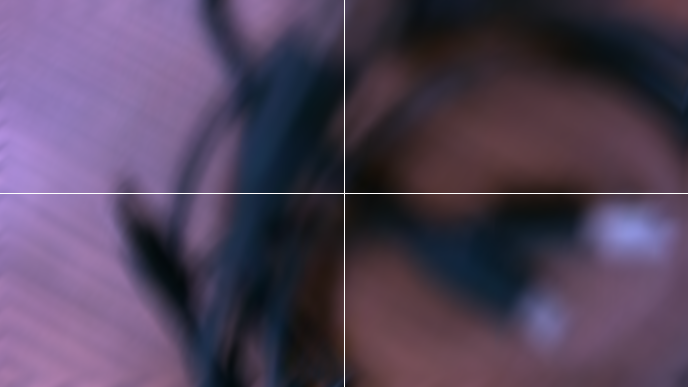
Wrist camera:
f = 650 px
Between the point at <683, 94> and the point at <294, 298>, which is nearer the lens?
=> the point at <683, 94>
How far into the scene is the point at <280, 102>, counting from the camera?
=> 123mm
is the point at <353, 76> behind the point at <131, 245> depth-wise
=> no
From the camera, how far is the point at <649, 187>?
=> 117mm
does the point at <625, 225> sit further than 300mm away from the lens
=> no
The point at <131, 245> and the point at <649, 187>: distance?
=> 107mm
